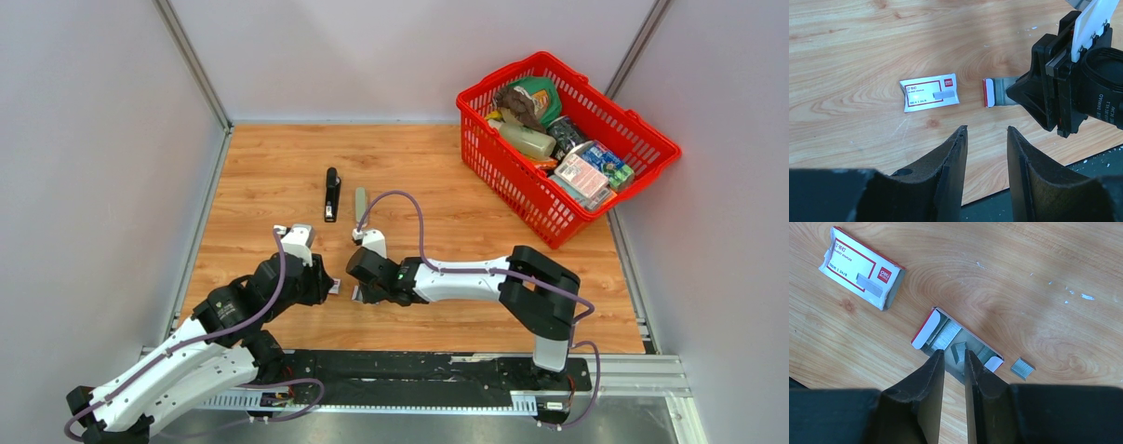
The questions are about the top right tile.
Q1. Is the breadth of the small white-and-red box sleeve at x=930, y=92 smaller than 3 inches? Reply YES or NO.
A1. YES

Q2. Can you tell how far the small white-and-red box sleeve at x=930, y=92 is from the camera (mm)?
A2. roughly 265 millimeters

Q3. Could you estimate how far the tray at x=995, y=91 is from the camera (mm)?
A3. roughly 293 millimeters

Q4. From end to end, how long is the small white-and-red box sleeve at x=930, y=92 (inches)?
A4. roughly 2.5 inches

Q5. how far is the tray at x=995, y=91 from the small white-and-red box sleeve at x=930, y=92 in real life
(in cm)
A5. roughly 8.5 centimeters

